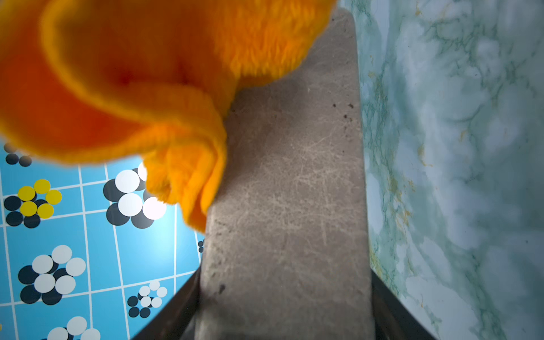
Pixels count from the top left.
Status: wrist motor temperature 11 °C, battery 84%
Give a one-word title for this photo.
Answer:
Textures
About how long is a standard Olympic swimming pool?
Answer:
50 metres
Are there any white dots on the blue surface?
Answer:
Yes, the blue surface has white dots on it.
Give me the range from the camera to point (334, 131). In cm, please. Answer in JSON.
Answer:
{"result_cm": 8.0}
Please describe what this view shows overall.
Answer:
A scratched grey slab-like piece runs up the middle of the view, with something soft and fuzzy in orange at the upper left. On the left is a blue surface with white lines and flower-like clusters of dots. On the right is a pale green marbled surface.
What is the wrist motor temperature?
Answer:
11 °C
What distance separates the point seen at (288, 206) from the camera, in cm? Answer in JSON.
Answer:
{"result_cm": 7.5}
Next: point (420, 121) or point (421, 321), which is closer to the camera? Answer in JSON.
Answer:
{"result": "point (420, 121)"}
